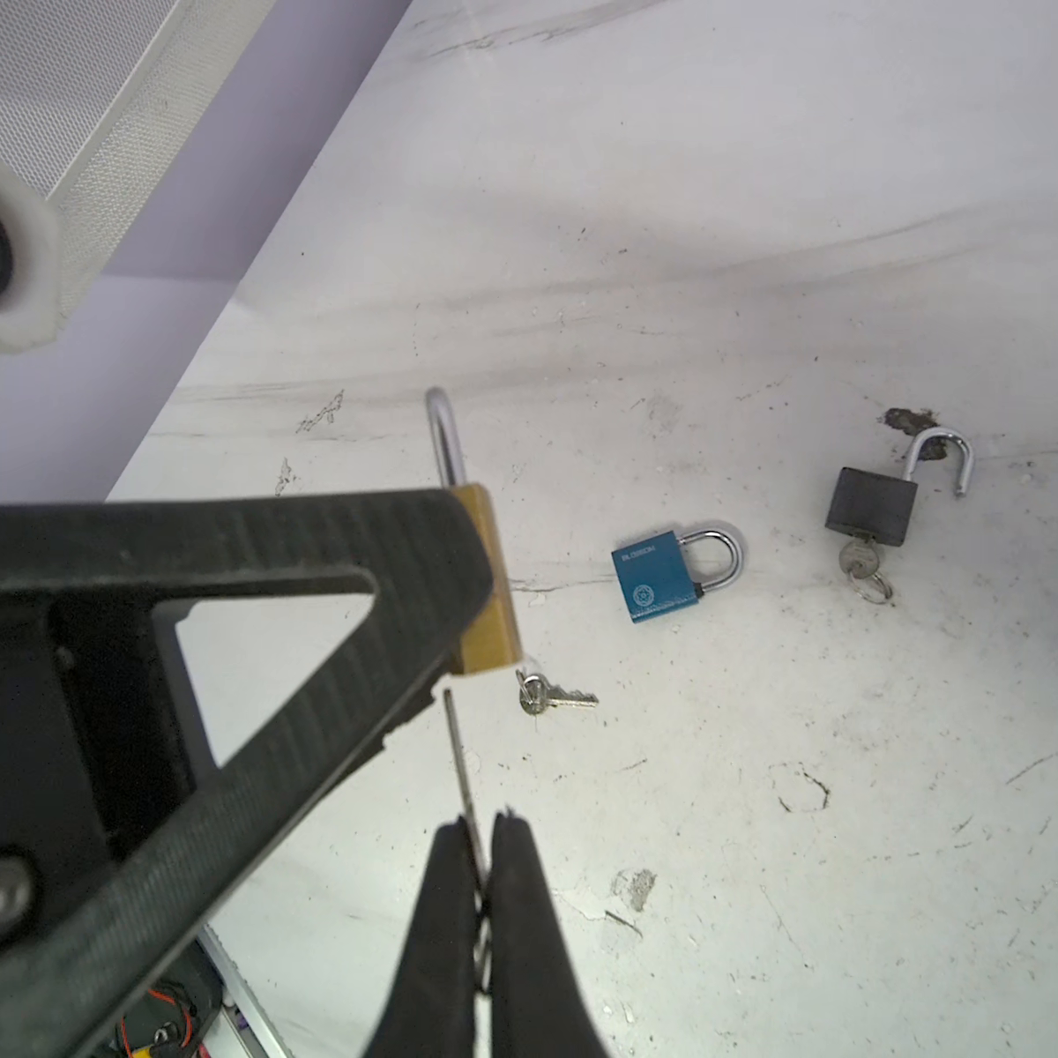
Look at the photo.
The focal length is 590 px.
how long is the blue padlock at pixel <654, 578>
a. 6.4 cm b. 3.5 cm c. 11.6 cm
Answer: a.
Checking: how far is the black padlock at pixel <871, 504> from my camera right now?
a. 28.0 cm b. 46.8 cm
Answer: a.
